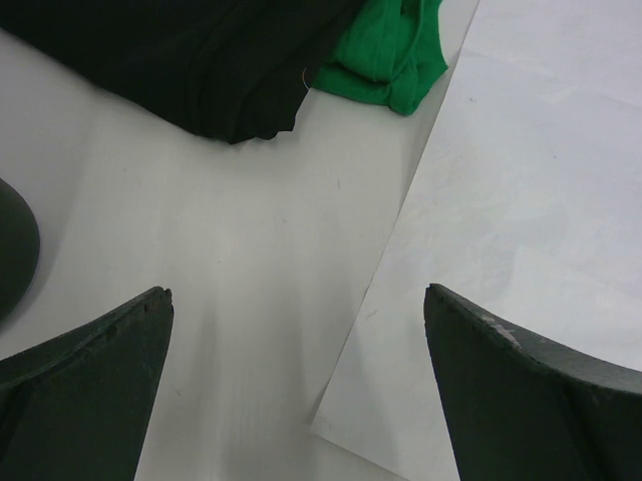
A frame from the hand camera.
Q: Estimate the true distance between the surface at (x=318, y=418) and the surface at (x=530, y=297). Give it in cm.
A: Roughly 11.5 cm
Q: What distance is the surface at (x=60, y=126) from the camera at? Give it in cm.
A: Roughly 23.6 cm
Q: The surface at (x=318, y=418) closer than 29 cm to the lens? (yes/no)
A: Yes
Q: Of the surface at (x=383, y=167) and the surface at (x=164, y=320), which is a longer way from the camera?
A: The surface at (x=383, y=167)
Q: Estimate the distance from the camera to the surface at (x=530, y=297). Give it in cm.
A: Roughly 21.0 cm
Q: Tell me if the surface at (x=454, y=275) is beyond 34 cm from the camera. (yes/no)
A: No
